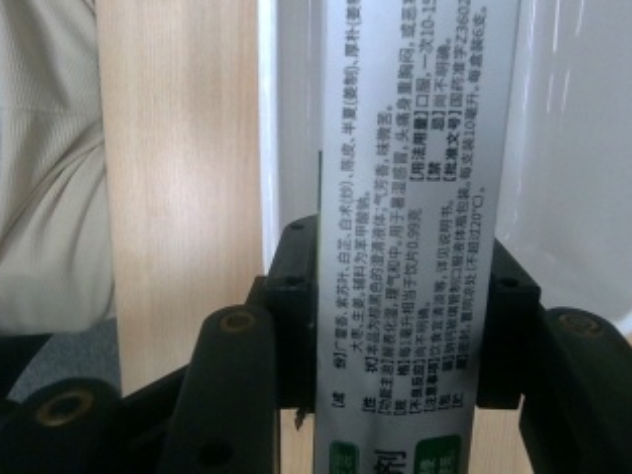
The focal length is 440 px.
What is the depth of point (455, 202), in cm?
6.9
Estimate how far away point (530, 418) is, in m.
0.075
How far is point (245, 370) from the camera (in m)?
0.062
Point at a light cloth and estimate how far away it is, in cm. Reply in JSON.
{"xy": [3, 150], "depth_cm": 30.9}
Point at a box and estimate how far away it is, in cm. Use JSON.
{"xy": [416, 172], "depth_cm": 6.8}
